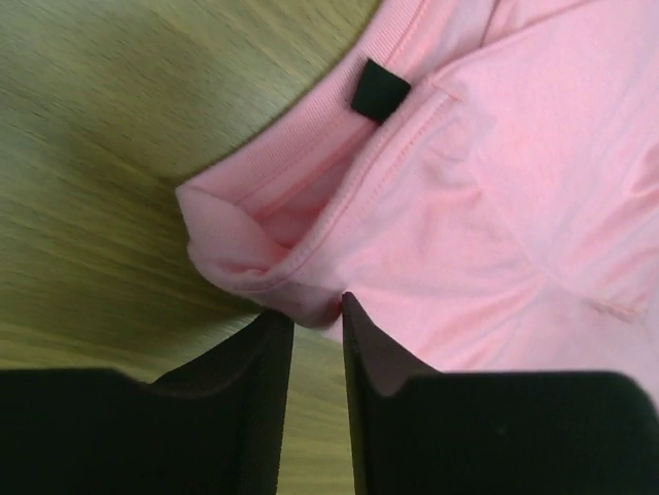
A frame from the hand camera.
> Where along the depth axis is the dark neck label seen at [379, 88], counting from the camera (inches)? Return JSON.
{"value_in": 5.0}
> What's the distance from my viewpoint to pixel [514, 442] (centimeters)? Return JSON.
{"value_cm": 2.9}
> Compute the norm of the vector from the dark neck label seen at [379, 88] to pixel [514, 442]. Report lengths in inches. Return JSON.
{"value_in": 4.6}
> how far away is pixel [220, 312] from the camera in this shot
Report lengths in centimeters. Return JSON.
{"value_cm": 14.3}
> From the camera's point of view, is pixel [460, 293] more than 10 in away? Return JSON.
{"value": false}
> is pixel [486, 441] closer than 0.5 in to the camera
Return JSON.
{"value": false}
